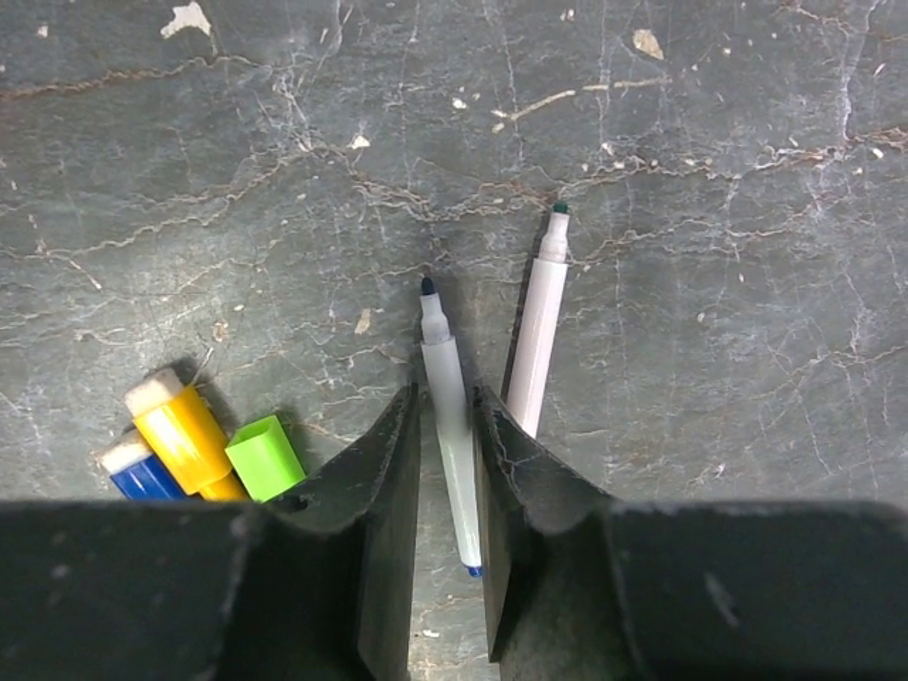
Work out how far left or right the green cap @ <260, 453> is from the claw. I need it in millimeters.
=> 46 mm to the left
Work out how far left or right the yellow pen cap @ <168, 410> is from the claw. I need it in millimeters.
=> 67 mm to the left
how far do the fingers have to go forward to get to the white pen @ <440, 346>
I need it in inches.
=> 0.3 in
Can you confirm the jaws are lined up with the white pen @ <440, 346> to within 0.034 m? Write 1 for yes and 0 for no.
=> 1
